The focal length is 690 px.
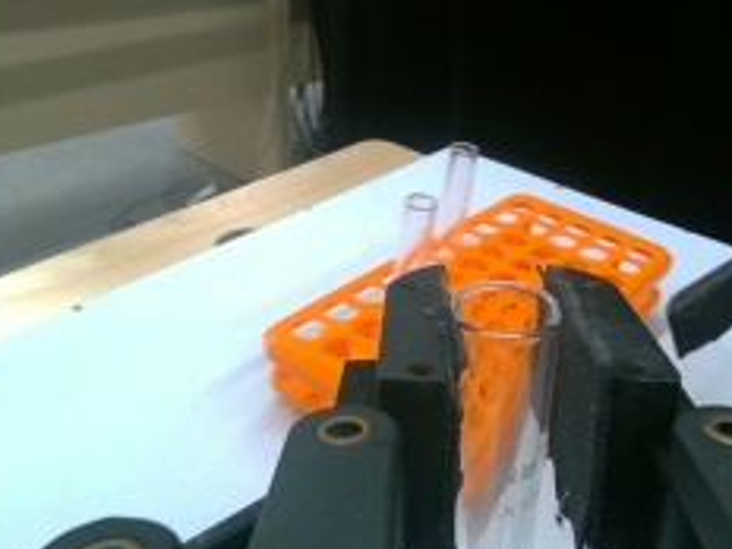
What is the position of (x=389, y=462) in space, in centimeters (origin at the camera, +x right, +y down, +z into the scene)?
(0.2, 1.9, 6.8)

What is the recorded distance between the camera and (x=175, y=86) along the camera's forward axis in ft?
5.78

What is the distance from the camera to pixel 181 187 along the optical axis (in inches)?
84.25

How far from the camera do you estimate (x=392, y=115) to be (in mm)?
1591

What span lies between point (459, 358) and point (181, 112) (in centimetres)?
183.3

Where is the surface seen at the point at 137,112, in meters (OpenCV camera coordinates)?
(-0.543, -0.387, 1.720)

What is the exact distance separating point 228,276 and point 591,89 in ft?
3.09

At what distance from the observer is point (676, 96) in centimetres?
109.1

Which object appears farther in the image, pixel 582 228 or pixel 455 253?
pixel 582 228

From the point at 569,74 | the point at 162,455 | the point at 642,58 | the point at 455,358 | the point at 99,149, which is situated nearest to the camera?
the point at 455,358

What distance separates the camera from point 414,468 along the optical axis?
0.269 ft

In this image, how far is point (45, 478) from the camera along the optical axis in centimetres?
33.0

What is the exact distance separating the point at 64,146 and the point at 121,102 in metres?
0.81

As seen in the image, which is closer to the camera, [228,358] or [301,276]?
[228,358]

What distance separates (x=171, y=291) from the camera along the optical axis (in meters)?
0.47

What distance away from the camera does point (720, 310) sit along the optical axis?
0.25 meters

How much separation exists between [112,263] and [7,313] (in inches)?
3.24

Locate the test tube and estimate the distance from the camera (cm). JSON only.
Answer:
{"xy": [503, 395], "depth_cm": 9.0}
